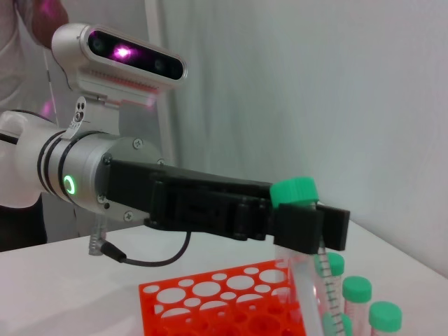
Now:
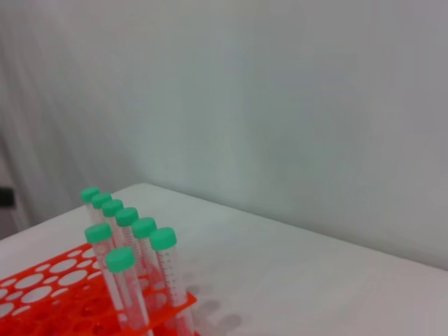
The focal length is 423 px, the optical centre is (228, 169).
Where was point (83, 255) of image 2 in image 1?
[260, 275]
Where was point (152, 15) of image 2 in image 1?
[382, 31]
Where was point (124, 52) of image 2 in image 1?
[332, 62]
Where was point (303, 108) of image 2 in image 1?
out of view
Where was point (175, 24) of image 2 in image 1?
[409, 46]
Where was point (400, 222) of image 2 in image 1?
out of view
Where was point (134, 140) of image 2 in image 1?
[312, 153]
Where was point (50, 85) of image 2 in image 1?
[238, 76]
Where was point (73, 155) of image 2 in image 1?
[239, 147]
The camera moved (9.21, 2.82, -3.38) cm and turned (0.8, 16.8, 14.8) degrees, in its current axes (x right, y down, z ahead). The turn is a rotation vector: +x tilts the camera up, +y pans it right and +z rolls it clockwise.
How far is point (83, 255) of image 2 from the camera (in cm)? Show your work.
In image 1: (260, 275)
Lens distortion: small
Corrected for the turn = (260, 275) rotated by (-0.8, -16.8, -14.8) degrees = (163, 287)
Disparity in x = 163 − 83 = 80 px
Pixels from centre = 163 − 228 = -65 px
Depth = (focal length × move right − pixels from centre × move ahead) ÷ disparity = (423 × 9.21 − (-65) × (-3.38)) ÷ 80 = (3895.83 − 219.7) ÷ 80 = 3676.13 ÷ 80 = 46.0 cm
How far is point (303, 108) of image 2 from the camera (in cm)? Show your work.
In image 1: out of view, so can't triangulate
Depth ≈ 49.2 cm
